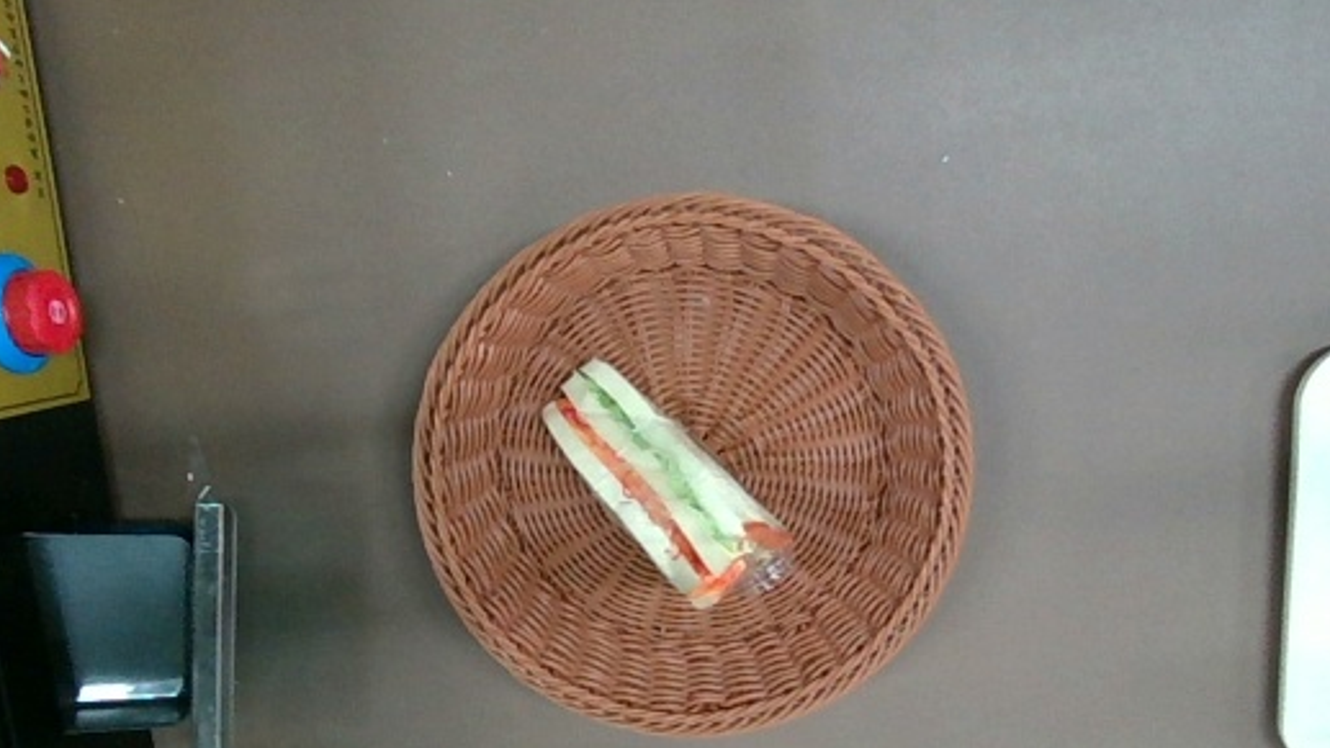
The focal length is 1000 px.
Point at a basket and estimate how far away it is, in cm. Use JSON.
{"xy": [765, 330], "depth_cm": 54.2}
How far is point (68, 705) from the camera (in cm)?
52.5
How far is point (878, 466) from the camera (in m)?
0.562
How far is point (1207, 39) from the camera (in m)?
0.517
